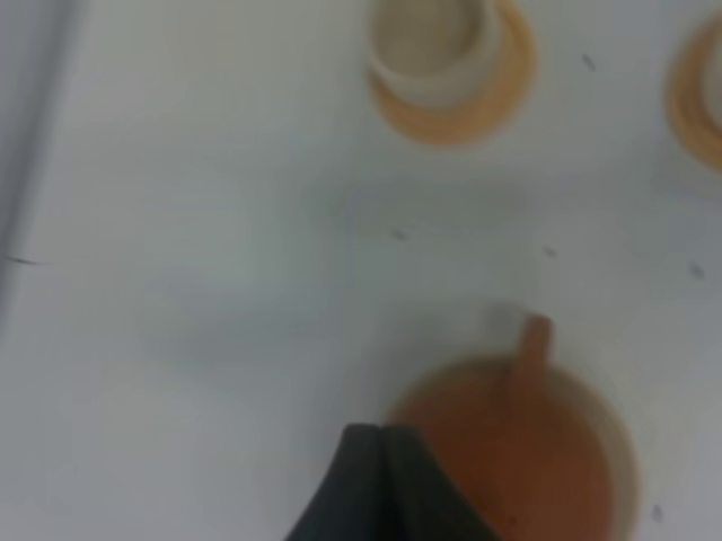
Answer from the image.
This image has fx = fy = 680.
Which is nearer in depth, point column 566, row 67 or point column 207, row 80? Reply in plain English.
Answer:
Weighing point column 566, row 67 against point column 207, row 80 for camera distance, the nearer is point column 566, row 67.
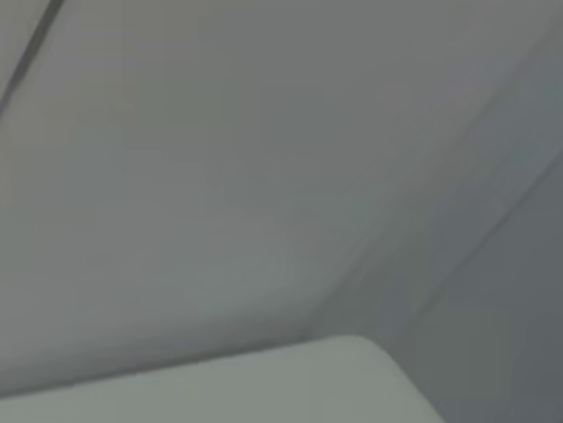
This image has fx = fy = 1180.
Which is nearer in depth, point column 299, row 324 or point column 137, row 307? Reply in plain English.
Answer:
Weighing point column 299, row 324 against point column 137, row 307 for camera distance, the nearer is point column 137, row 307.
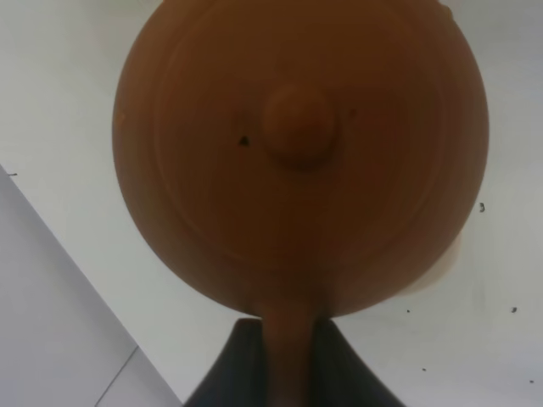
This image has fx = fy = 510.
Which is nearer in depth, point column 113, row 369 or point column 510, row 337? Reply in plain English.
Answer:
Weighing point column 113, row 369 against point column 510, row 337 for camera distance, the nearer is point column 510, row 337.
